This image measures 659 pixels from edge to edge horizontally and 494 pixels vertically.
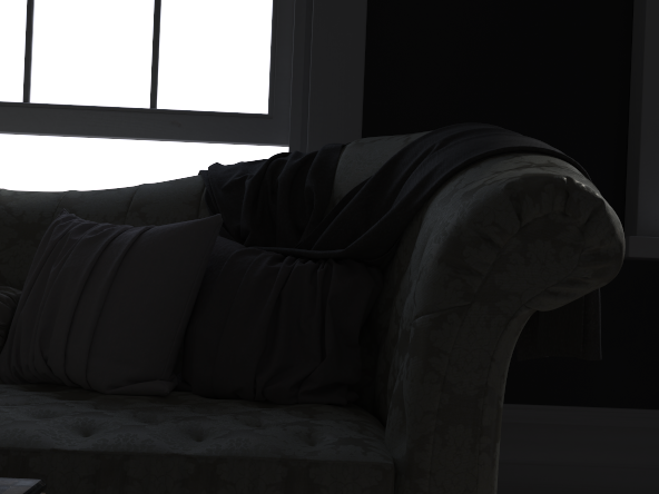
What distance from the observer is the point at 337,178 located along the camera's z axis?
2.59m

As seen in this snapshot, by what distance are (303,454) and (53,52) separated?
211 centimetres

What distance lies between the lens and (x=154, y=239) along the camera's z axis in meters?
2.36

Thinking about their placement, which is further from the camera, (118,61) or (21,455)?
(118,61)

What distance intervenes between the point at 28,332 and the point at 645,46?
7.18ft

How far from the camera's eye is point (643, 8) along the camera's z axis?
131 inches

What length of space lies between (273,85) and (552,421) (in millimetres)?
1498

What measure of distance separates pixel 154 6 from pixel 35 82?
0.48m

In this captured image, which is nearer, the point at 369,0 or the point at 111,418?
the point at 111,418

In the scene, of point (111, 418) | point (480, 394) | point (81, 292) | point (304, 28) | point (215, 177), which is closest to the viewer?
point (480, 394)

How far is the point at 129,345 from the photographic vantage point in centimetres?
226

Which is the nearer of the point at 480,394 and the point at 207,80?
the point at 480,394

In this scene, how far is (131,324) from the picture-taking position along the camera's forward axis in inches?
89.6

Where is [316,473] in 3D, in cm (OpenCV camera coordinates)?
(-2, 40, 173)

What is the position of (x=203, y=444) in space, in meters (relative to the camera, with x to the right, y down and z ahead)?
(-0.23, 0.36, 1.79)

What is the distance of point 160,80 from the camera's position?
3.38m

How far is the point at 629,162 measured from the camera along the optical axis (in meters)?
3.40

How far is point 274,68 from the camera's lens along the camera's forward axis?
3365 millimetres

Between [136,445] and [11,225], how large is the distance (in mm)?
1187

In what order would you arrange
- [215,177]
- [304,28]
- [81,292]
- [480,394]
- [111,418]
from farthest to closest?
[304,28]
[215,177]
[81,292]
[111,418]
[480,394]

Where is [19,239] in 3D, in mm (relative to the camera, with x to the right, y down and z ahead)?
(-848, -19, 2708)

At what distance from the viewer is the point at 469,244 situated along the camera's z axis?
1.74 m

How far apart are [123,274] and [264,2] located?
1.42m
